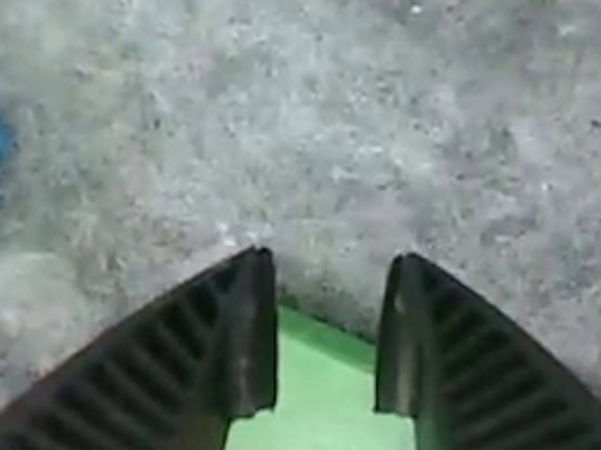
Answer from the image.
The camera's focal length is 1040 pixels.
Q1. How much extra depth does the spot at (89,277) have over the spot at (546,437), in centimetres?
A1. 8 cm

Q2. The spot at (476,73) is how far from the camera, in centimetres?
A2. 15 cm

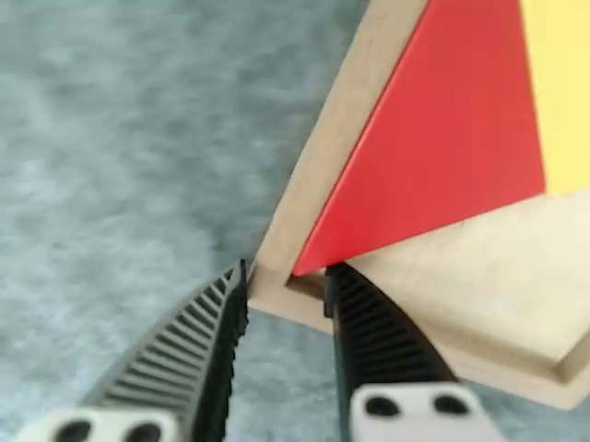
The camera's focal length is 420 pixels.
Q3. The wooden tray at pixel (323,156) is how far from the camera, in centimetres?
A3. 10 cm

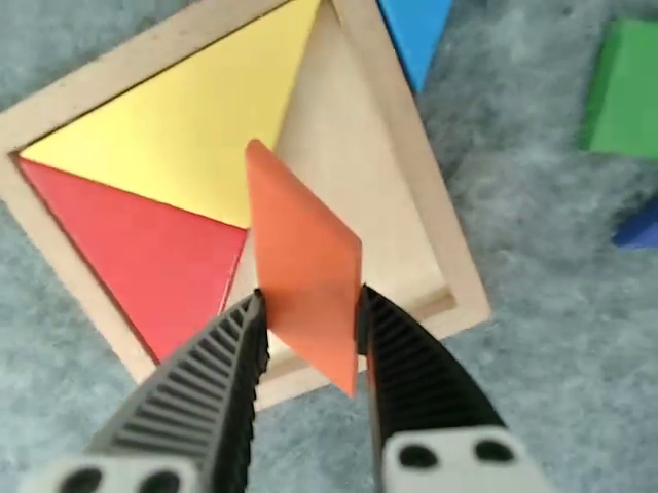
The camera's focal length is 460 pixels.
Q4. The yellow triangle at pixel (186,123) is how far from the camera, in centimetres?
A4. 13 cm

